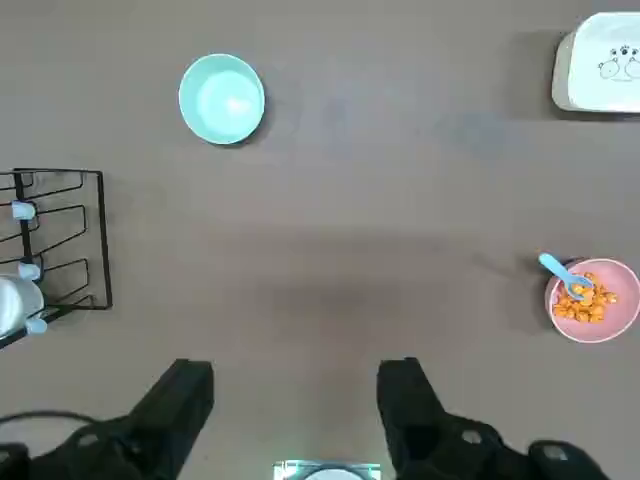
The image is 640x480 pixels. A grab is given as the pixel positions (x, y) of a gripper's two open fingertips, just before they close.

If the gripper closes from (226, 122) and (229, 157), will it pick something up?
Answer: Yes

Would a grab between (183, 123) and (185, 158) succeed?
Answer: No

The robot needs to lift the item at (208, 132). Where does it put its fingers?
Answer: [[236, 78], [246, 56]]

